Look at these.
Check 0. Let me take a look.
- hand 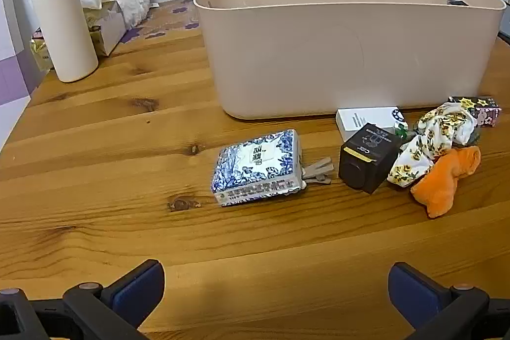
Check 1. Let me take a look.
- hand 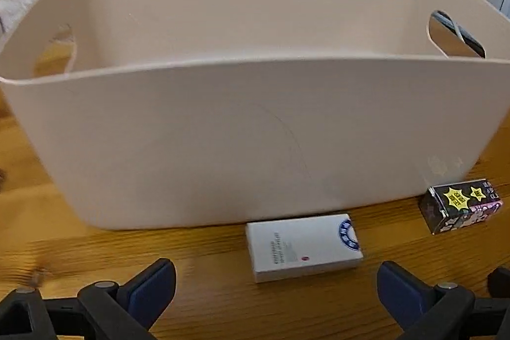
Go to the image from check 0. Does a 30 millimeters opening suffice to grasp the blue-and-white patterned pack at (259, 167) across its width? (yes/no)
no
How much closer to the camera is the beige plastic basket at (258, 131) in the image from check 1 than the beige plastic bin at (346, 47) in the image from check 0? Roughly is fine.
133 millimeters
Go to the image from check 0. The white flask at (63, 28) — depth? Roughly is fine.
393 millimeters
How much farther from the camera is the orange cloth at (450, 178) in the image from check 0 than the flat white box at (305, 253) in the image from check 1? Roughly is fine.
52 millimeters
